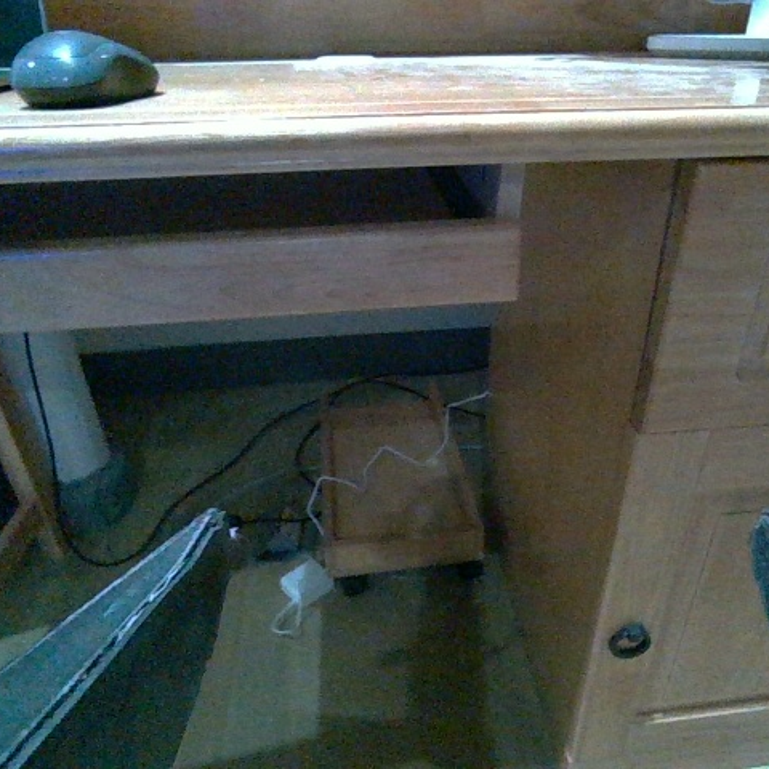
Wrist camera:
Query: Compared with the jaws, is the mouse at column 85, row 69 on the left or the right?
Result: left
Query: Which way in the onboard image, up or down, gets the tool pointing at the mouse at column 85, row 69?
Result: up
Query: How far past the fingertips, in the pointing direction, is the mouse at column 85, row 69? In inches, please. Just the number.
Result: 13.6
